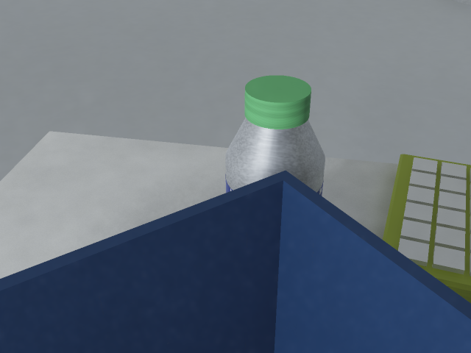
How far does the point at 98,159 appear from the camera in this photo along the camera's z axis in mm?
424

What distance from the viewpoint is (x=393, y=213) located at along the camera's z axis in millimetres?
343

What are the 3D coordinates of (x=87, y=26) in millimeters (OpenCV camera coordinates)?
(-758, -769, 2852)

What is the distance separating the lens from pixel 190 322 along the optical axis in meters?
0.190

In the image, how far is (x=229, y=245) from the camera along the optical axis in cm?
18.3

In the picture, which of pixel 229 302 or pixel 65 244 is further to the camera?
pixel 65 244

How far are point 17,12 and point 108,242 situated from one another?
10.635ft

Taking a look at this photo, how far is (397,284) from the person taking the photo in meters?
0.151

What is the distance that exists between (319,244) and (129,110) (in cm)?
192.7

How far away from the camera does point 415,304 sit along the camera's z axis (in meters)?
0.147

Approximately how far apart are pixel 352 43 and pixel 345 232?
2605 mm

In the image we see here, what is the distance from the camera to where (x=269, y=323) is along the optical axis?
8.56 inches

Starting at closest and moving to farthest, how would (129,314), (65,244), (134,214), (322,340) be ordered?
(129,314), (322,340), (65,244), (134,214)

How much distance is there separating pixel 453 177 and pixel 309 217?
23.3cm

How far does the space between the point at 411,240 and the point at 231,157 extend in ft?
0.414

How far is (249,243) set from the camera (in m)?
0.188

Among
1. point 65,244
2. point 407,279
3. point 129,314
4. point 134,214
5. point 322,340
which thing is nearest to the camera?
point 407,279

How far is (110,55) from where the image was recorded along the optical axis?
8.218 feet

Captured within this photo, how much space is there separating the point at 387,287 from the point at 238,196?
5.2 centimetres

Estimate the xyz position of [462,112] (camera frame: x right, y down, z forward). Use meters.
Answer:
(0.821, -0.230, 2.018)

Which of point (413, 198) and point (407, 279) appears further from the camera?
point (413, 198)

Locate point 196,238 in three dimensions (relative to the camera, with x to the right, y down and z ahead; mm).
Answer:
(-12, 19, 172)
